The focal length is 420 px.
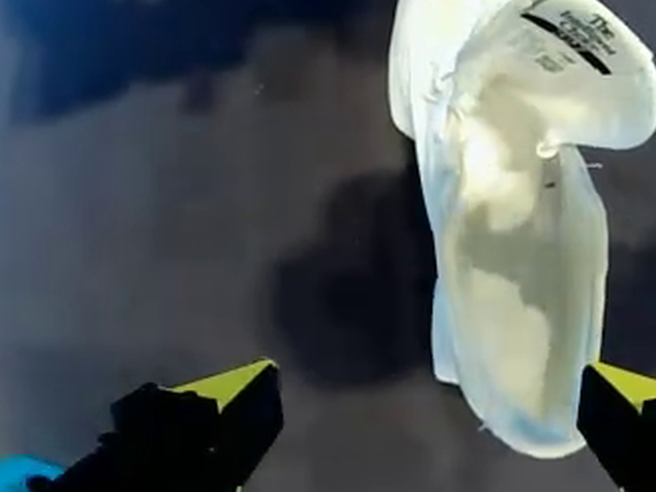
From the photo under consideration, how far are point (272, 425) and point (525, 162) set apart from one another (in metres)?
0.143

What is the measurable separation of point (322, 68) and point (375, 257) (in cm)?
13.4

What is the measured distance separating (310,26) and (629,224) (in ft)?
0.869

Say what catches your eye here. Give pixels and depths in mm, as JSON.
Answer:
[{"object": "white shoe", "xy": [527, 180], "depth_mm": 166}]

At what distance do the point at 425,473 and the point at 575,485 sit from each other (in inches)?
4.67

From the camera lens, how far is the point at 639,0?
0.703ft

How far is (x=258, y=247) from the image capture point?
11.43 inches

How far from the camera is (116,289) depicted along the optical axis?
324 mm

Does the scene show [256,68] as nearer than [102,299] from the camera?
Yes

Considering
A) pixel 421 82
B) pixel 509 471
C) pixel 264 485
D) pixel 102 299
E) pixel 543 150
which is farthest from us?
pixel 102 299

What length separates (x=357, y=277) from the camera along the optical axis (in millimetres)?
275

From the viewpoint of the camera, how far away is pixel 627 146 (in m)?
0.115

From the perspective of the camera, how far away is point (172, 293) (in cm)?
31.0

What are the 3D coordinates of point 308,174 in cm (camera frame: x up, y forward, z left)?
(4.7, 27.9, 1.4)

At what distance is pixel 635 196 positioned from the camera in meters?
0.228

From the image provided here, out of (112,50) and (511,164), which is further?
(112,50)

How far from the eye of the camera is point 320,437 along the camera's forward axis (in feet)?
0.951

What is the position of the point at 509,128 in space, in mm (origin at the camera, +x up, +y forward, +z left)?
(49, 158, -74)
